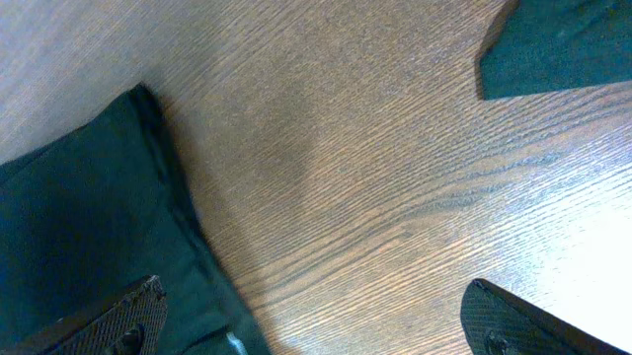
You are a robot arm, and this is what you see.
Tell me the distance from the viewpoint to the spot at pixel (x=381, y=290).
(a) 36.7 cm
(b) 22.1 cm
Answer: b
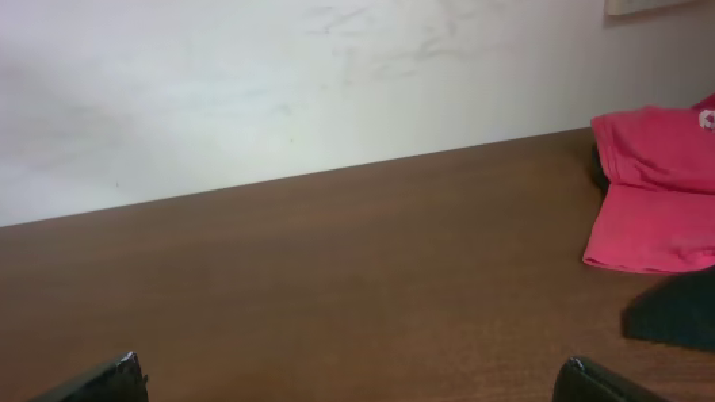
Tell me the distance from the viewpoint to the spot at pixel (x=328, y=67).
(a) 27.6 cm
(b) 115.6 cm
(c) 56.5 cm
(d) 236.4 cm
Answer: c
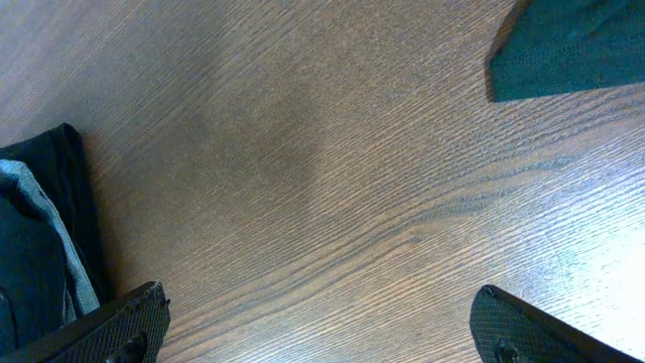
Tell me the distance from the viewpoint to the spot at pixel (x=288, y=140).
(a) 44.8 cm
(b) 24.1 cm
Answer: b
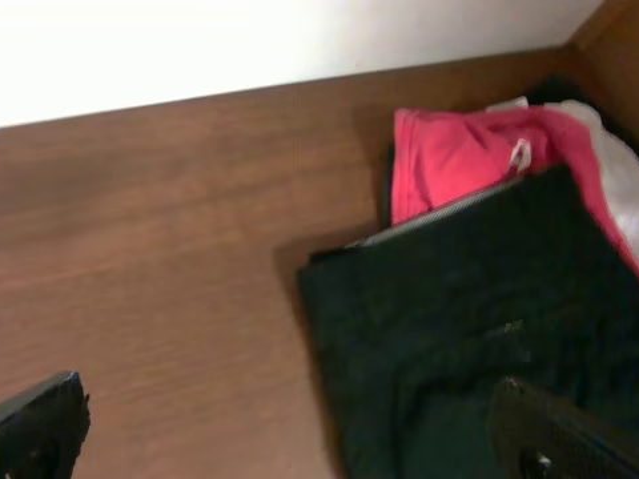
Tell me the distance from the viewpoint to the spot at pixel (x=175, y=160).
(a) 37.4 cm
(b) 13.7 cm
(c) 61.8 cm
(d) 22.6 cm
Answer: a
